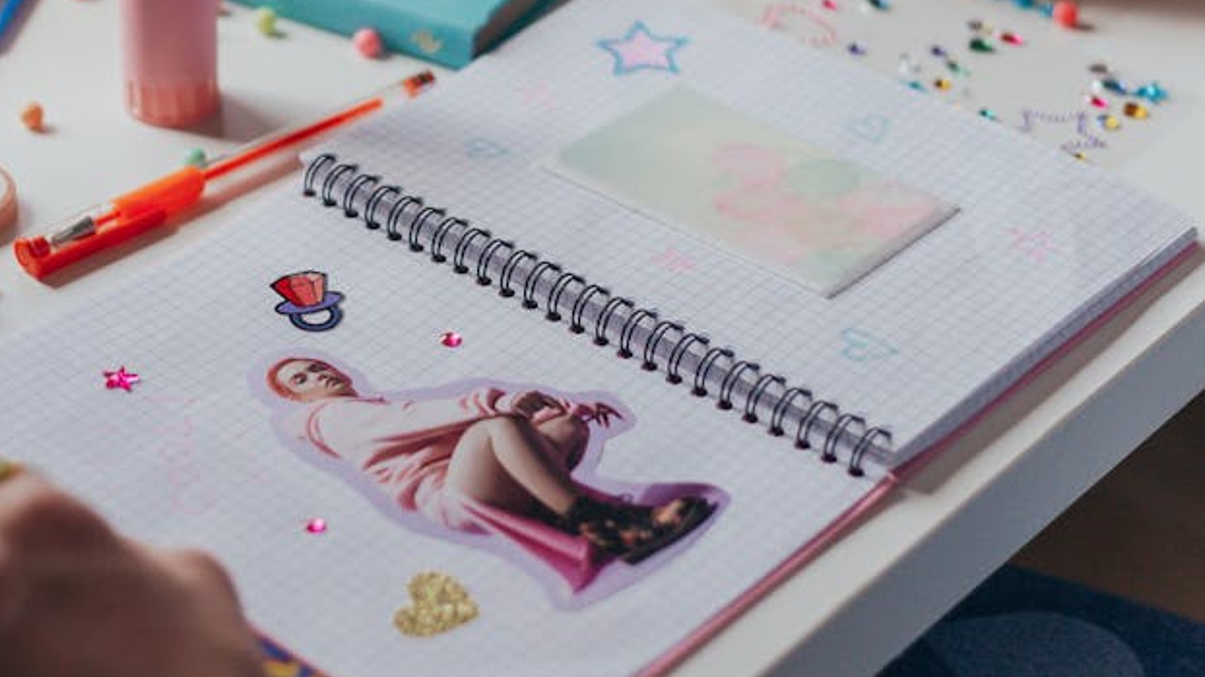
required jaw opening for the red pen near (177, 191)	1.0 centimeters
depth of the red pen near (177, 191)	94.7 centimeters
